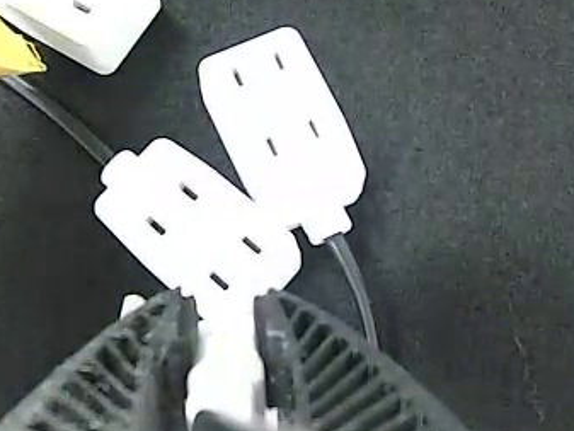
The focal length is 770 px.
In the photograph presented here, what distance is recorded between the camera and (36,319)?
0.667 feet

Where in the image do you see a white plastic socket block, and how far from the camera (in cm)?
(198, 241), 18.7 cm

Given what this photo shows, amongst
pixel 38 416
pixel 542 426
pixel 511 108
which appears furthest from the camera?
pixel 511 108

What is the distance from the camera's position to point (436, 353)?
0.198 meters

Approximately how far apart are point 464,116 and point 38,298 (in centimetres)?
12.5

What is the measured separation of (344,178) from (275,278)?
0.101ft

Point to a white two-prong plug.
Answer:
[225, 384]

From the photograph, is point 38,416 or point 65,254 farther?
point 65,254

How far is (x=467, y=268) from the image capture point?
20.3 cm

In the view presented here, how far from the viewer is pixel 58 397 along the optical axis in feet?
0.340

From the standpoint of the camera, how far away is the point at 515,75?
0.714ft

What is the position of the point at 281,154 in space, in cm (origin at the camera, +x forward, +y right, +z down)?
(19.4, -0.1, -1.5)

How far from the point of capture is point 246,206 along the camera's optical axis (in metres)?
0.193

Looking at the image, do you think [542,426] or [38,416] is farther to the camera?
[542,426]

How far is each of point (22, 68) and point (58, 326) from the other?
0.227ft

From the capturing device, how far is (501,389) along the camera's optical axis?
0.640 ft

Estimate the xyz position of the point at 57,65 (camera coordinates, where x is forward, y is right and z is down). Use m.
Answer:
(0.223, -0.066, -0.043)

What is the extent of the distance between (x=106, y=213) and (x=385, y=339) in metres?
0.078

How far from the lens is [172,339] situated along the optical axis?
0.118m
